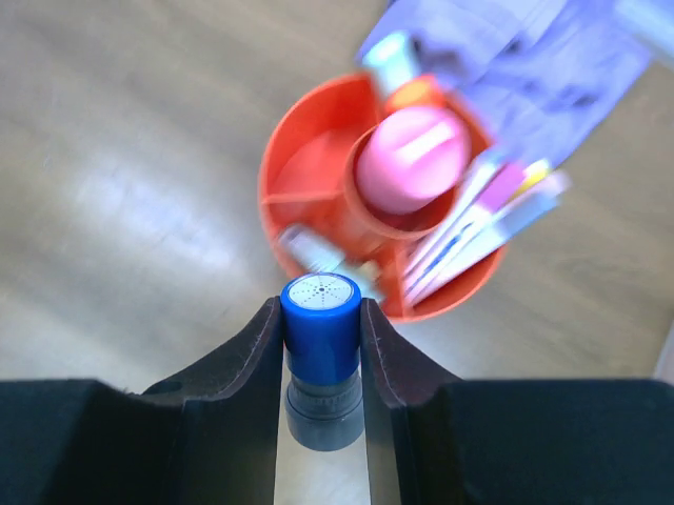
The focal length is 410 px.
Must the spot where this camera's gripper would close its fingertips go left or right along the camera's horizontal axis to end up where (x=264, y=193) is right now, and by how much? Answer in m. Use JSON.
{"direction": "left", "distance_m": 0.036}

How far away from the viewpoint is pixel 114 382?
0.947ft

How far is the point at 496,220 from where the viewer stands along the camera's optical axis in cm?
22.9

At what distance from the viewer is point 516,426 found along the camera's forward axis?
0.032 metres

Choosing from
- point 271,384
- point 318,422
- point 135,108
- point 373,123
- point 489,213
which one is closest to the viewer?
point 271,384

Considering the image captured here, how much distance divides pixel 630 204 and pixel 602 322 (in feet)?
0.373

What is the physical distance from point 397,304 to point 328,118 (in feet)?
0.426

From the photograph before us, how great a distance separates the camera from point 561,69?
1.154ft

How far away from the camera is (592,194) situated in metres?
0.369

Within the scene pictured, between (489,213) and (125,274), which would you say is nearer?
(489,213)

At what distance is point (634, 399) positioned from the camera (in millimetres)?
34

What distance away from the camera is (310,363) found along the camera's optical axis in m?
0.135

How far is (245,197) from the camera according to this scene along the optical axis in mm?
324

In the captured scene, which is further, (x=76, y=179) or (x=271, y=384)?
(x=76, y=179)

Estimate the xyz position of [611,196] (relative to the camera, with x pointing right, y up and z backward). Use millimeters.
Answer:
(247, 53, -372)

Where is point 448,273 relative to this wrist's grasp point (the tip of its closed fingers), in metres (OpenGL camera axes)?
(0.069, 0.009, -0.092)

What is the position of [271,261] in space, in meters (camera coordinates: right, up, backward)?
(-0.053, -0.005, -0.318)

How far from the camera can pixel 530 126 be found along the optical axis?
33.9 cm

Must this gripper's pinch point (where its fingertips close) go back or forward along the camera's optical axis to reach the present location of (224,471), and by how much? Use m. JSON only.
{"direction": "back", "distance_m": 0.084}

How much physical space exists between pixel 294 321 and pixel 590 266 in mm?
325

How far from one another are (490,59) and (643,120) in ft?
0.621

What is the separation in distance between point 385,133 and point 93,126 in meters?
0.253

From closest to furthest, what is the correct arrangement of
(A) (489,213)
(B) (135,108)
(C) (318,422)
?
(C) (318,422) → (A) (489,213) → (B) (135,108)

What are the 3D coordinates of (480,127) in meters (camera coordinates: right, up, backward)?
(0.087, 0.079, -0.255)

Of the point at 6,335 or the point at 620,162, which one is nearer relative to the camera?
the point at 6,335

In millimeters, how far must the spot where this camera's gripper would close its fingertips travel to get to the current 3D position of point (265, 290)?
173

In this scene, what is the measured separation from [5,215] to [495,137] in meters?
0.380
